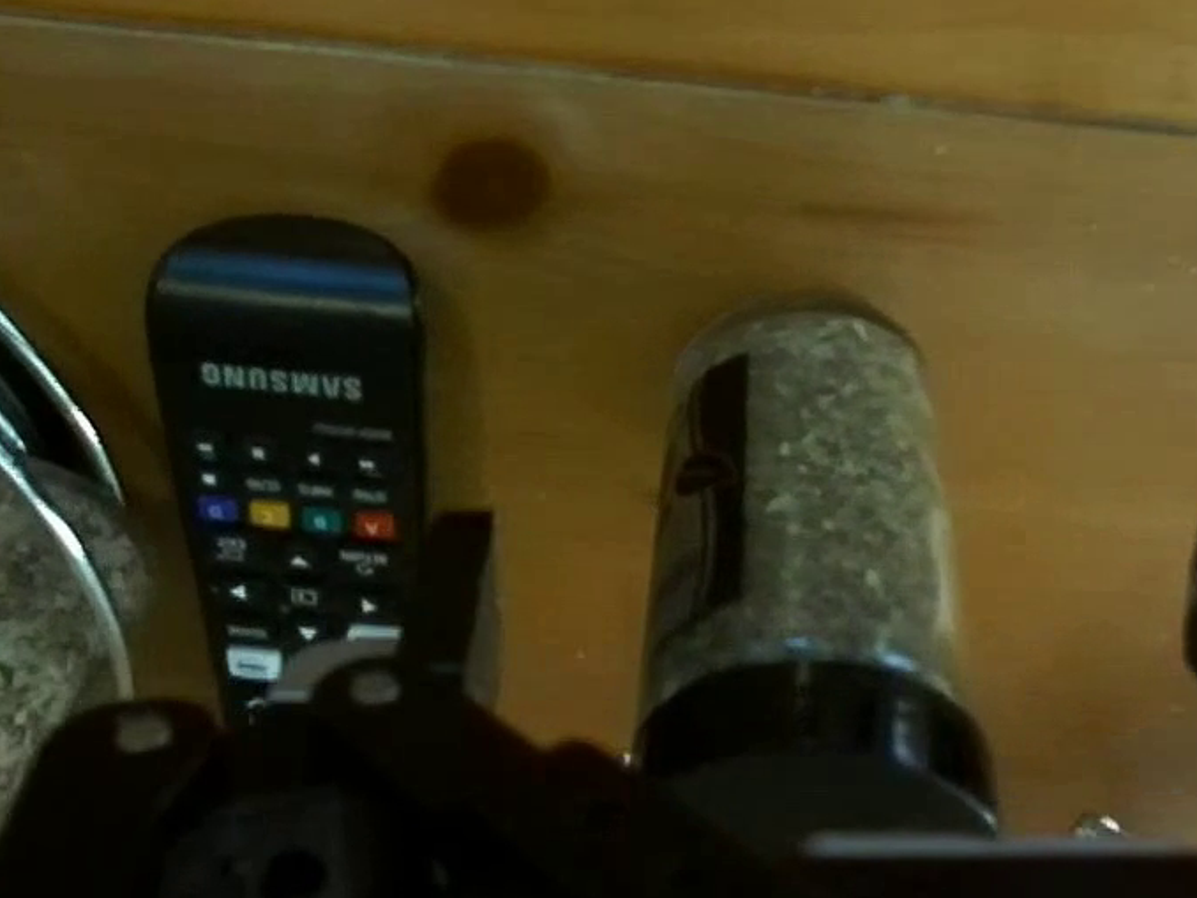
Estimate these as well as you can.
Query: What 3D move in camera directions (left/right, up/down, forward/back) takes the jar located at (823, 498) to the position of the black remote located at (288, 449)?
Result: left: 79 millimetres / up: 4 millimetres / forward: 43 millimetres
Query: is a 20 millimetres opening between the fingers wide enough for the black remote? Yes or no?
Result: no
